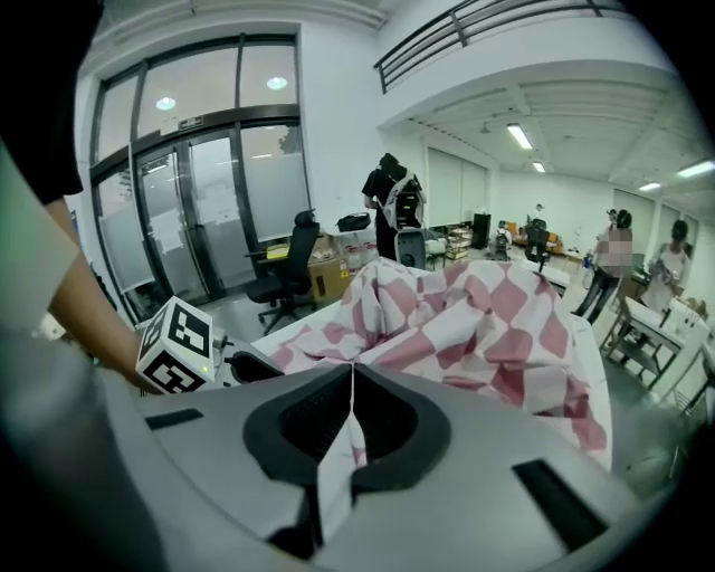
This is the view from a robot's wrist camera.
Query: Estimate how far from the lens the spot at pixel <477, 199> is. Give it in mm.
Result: Roughly 4354mm.
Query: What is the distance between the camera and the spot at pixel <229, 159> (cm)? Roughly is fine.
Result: Approximately 178cm.
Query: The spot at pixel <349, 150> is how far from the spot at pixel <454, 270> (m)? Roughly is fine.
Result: It's about 2.72m.
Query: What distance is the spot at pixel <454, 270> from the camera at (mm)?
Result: Estimated at 415mm.
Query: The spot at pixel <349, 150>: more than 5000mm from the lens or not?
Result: no
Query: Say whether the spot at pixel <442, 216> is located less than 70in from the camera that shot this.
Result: no
